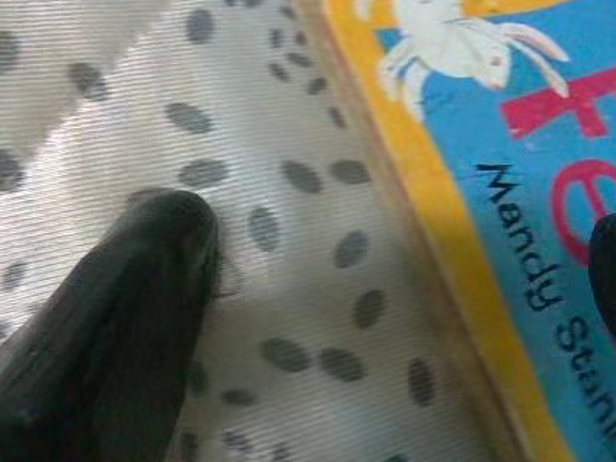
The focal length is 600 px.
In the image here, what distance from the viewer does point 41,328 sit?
0.067 metres

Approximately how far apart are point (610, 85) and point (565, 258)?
0.044 meters

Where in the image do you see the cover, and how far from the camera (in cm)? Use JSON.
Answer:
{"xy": [596, 63], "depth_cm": 12.3}

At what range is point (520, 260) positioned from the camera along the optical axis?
0.345 ft

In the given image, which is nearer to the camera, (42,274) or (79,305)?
(79,305)

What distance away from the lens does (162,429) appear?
8.4 centimetres

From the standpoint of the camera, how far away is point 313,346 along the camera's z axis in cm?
9.9

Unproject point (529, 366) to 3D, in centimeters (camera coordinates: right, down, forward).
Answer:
(3.8, 2.3, 10.0)

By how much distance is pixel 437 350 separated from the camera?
10.1 centimetres

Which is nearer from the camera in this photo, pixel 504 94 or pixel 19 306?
pixel 19 306

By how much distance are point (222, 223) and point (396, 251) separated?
3.1 centimetres

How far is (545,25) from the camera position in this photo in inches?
4.86

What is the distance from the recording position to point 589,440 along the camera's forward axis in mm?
98

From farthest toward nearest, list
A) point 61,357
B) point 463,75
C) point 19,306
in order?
point 463,75, point 19,306, point 61,357

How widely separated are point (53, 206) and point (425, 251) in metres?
0.062

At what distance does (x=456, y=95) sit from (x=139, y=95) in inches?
2.33

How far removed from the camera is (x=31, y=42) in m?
0.103

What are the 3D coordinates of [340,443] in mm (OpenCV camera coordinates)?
(5, 34, 95)
